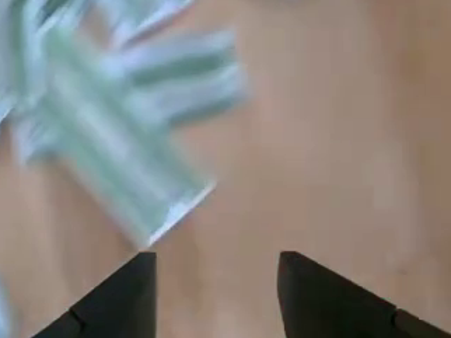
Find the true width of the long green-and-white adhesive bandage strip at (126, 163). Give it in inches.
1.4
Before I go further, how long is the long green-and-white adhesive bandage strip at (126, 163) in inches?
3.1
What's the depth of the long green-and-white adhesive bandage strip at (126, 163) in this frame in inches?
6.8
